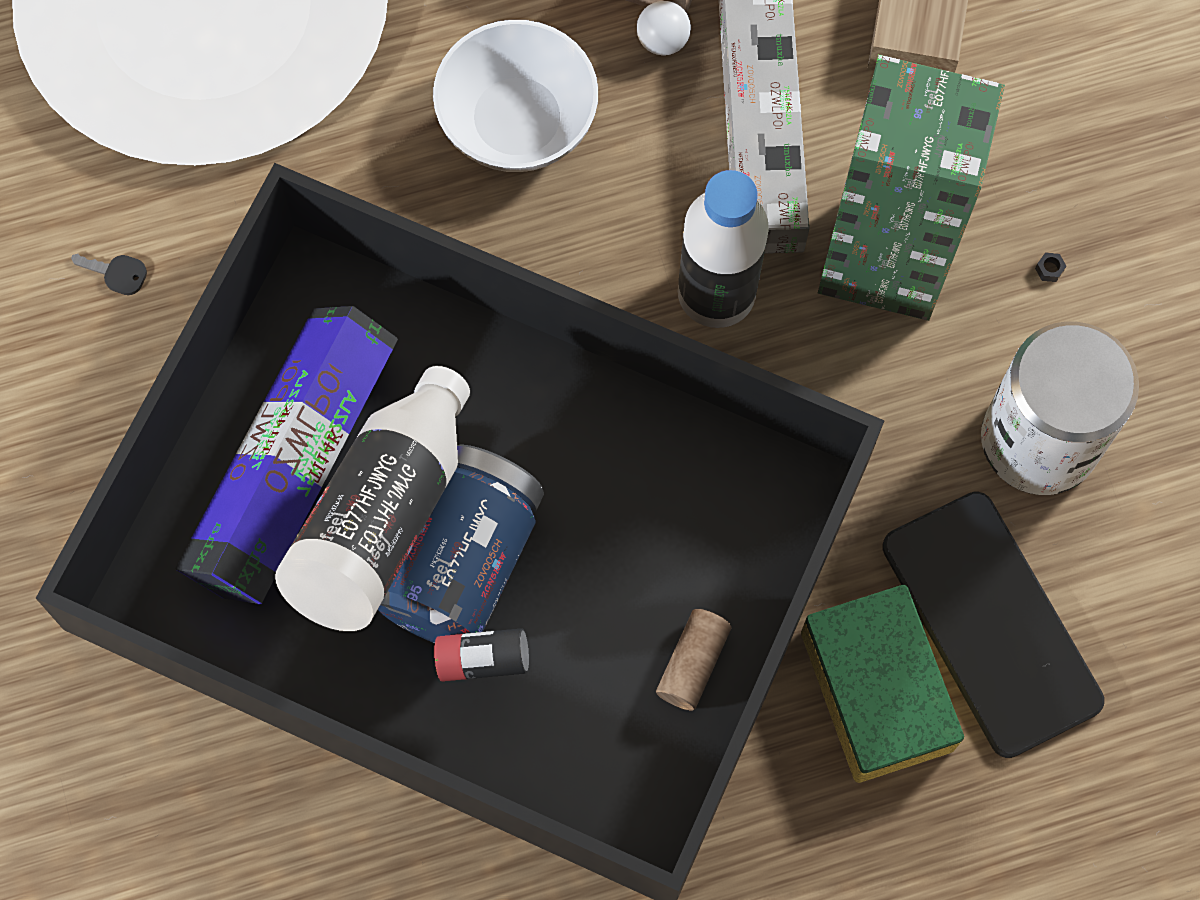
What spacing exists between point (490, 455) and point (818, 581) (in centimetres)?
21.6

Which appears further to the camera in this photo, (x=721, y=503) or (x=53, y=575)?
(x=721, y=503)

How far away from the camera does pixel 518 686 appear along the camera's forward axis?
135.7 centimetres

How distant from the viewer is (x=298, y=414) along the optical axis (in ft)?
4.421

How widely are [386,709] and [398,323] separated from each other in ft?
0.807

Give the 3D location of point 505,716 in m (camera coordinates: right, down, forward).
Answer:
(-0.056, 0.158, 1.351)

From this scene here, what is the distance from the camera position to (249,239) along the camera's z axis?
1376 mm

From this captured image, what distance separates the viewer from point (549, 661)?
4.468 feet

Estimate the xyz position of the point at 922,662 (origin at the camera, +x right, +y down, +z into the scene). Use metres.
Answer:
(0.188, 0.124, 1.329)

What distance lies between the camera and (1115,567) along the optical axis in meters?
1.387

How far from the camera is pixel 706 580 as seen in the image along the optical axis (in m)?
1.379

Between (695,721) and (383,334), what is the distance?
29.9 cm

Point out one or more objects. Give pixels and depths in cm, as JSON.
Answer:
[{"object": "box", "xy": [910, 186], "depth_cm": 127.0}, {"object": "can", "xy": [1059, 407], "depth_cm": 130.2}]

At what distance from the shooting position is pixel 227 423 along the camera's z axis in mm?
1408

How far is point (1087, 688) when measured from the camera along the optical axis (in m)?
1.354

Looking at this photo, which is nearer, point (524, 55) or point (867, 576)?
point (867, 576)

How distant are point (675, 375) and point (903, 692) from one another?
0.239m
